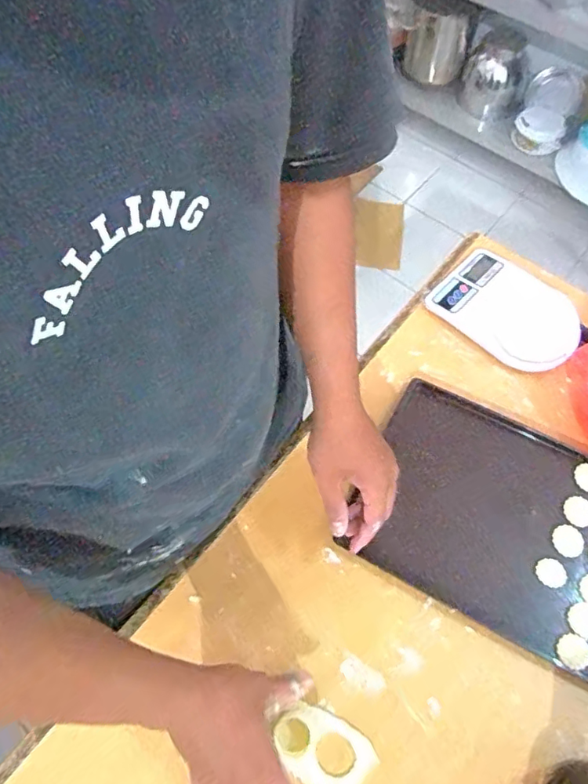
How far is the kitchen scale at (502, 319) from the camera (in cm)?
74.6
